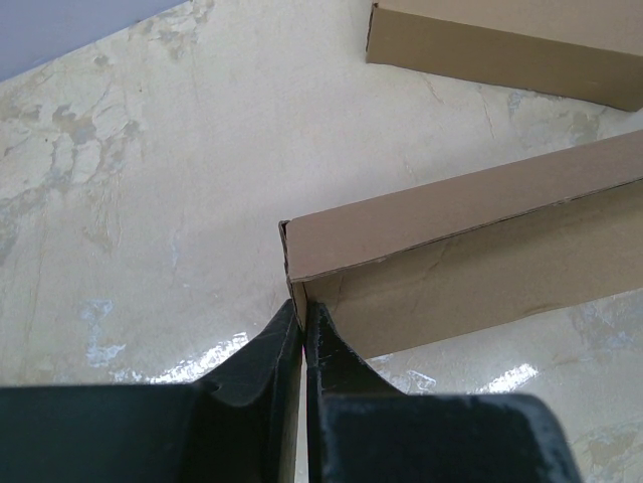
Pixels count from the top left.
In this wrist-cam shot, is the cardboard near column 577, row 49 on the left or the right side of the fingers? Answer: right
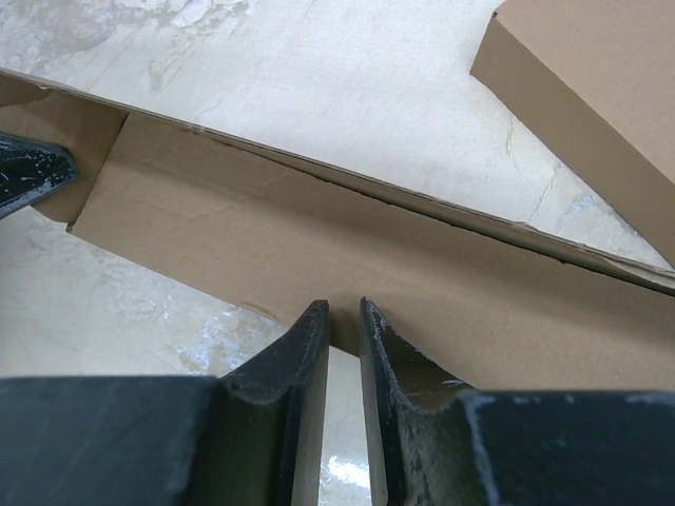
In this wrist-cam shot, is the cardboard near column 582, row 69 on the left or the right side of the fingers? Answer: right
